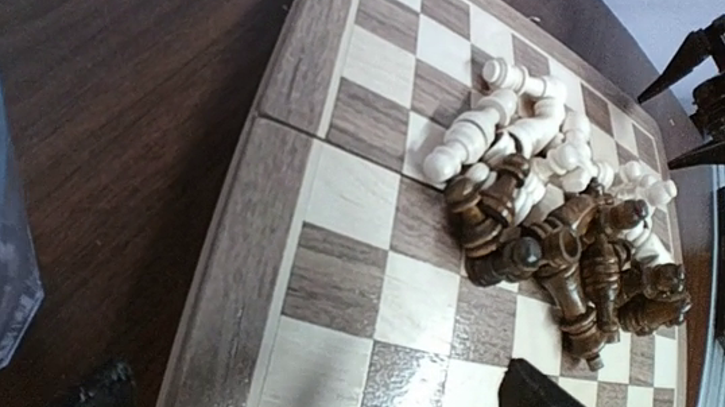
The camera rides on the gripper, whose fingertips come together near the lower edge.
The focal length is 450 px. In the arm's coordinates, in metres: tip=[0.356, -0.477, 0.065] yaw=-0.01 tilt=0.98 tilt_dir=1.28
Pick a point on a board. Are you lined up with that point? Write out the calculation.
Board: at (369, 356)
Where the gripper would land if lowered straight down: (283, 388)
Offset right in the image ≈ 0.027 m
Offset up in the image ≈ 0.010 m
Image right, in the arm's axes = (cos(yaw), sin(yaw)) = (cos(-0.01), sin(-0.01)) = (1.000, -0.010)
Image up, in the arm's axes = (-sin(yaw), cos(yaw)) = (0.010, 1.000)
Move = offset right * image right + offset up * image up = 0.027 * (1.000, -0.010) + 0.010 * (0.010, 1.000) = (0.027, 0.010) m
Goal = tip + move = (0.356, -0.477) + (0.027, 0.010) = (0.383, -0.467) m
Length of the move = sqrt(0.027^2 + 0.010^2) = 0.029 m
Lined up (within 0.02 m)? 0.029 >= 0.02, so no
